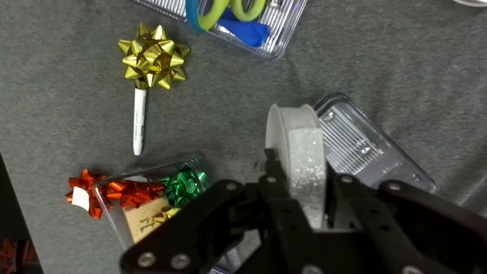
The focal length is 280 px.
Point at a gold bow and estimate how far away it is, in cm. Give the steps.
Pixel: (154, 60)
Opposite edges: (126, 56), (184, 56)
Size in pixels = 184 − 126 = 58 px
Actual size ≈ 5.8 cm
Depth = focal length × actual size / size in pixels = 280 × 5.8 / 58 = 28.0 cm
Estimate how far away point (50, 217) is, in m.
0.42
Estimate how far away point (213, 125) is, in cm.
33.0
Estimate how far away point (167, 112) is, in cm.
33.6
